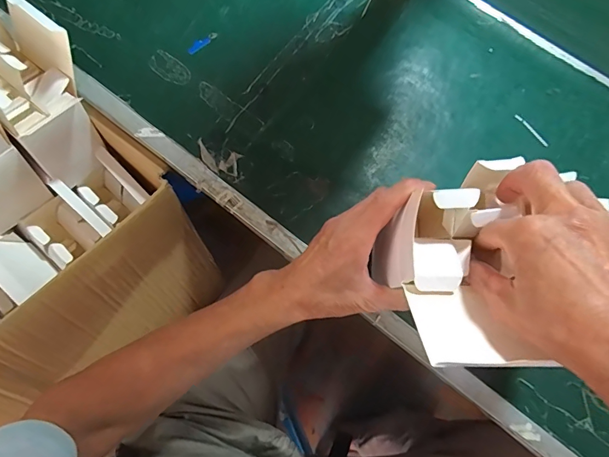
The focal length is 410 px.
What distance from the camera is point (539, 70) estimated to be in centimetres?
51.2

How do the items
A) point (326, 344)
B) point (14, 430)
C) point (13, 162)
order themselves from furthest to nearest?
point (326, 344)
point (13, 162)
point (14, 430)

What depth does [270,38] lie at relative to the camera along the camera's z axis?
0.508m

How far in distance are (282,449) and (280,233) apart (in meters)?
0.257

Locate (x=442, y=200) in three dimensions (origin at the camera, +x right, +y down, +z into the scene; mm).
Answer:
(100, -20, 301)

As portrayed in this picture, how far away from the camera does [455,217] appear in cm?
33.2

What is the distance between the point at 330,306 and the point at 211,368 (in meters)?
0.123

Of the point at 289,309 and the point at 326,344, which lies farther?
the point at 326,344

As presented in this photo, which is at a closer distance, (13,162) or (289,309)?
(289,309)

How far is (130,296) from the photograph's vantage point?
0.485 meters

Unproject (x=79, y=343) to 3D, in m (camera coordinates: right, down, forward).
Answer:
(-0.258, 0.132, 0.457)

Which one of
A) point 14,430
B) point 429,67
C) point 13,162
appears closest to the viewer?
point 14,430

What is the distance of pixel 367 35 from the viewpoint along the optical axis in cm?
51.5

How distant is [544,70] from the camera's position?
0.512 m

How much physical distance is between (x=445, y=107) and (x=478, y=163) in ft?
0.654

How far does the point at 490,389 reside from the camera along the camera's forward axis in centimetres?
40.4

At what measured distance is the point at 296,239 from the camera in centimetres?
44.2

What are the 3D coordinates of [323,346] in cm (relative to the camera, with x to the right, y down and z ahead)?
(5.2, 31.9, 110.9)

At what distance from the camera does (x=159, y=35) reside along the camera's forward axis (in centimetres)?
50.2

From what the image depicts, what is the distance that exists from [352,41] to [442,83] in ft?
0.400

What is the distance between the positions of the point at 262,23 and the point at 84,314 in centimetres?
41.0

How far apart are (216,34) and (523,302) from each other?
0.458 meters

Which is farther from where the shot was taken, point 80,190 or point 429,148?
point 80,190
